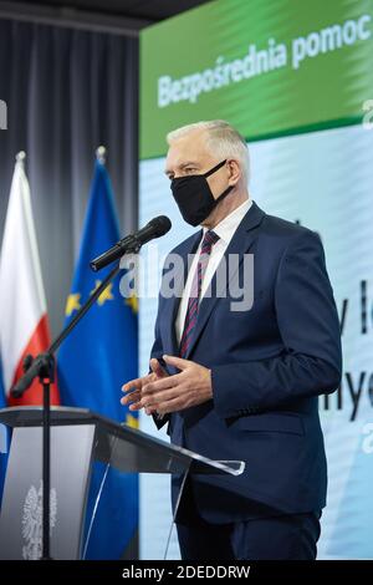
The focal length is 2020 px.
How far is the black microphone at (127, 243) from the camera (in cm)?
447.7
